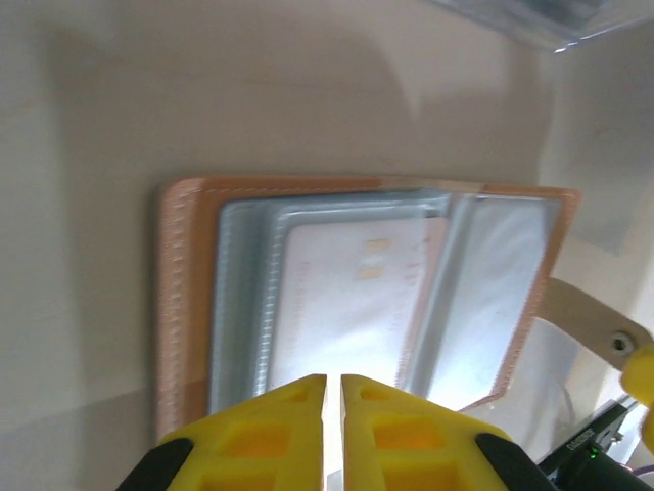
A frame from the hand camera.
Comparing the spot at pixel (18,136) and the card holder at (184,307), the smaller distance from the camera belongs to the spot at pixel (18,136).
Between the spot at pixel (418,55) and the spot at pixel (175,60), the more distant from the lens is the spot at pixel (418,55).
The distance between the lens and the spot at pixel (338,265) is 9.9 centimeters.
